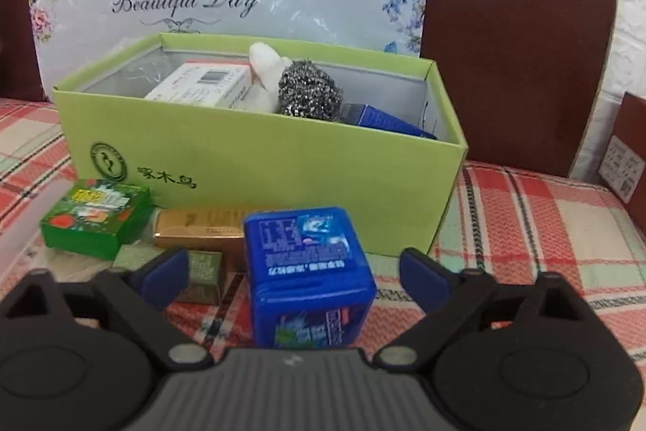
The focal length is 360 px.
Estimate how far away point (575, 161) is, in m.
0.306
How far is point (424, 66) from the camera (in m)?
0.295
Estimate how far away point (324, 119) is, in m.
0.234
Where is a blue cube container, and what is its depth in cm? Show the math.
Position in the image: (308, 275)
Endpoints: (248, 283), (372, 274)
Apparent size = √((372 - 248)² + (283 - 274)²) = 124 px
Actual size ≈ 5.3 cm
Depth = focal length · actual size / apparent size = 360 · 5.3 / 124 = 15.4 cm
